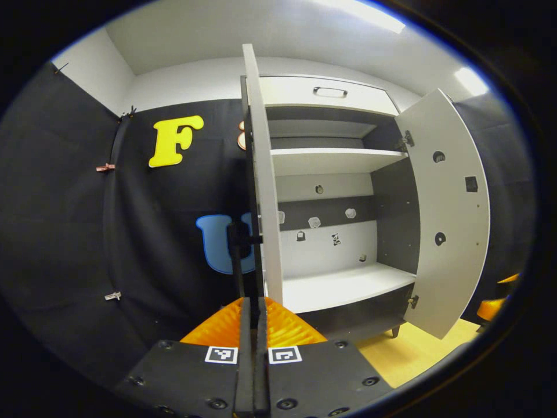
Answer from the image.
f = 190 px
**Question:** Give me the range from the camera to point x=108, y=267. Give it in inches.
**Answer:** 21.3

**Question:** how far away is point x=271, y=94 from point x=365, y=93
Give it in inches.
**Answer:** 13.3

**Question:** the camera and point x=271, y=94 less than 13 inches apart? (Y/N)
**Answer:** N.

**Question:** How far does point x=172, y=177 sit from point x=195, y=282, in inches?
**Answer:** 22.6

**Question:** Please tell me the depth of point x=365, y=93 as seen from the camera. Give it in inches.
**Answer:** 18.7

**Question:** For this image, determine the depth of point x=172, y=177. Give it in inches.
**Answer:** 29.4

